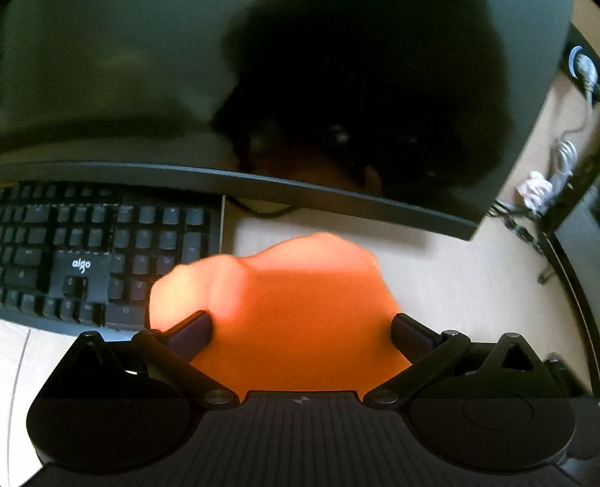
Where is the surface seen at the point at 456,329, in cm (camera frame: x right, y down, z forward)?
(16.0, 8.4, 26.0)

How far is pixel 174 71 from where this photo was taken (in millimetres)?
113

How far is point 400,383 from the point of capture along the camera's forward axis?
68 mm

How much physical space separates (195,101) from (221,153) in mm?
36

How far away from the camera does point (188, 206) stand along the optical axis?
8.15 inches

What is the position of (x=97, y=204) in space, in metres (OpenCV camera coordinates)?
(-0.178, -0.039, 0.188)

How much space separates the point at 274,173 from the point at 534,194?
525mm

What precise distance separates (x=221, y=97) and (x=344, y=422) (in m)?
0.15

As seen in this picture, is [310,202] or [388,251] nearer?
[310,202]

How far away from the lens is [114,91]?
115mm

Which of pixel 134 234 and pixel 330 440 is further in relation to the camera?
pixel 134 234

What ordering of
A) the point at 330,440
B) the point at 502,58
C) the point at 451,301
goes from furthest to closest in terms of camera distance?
the point at 451,301 → the point at 502,58 → the point at 330,440

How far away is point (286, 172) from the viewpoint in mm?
165

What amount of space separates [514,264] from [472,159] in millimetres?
312

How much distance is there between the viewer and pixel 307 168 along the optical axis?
16.3cm

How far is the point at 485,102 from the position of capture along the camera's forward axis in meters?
0.12

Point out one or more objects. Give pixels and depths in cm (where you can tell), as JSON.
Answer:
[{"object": "orange garment", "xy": [300, 322]}, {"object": "desk", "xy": [450, 285], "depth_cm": 29.7}]

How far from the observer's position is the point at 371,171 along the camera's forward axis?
0.16 metres
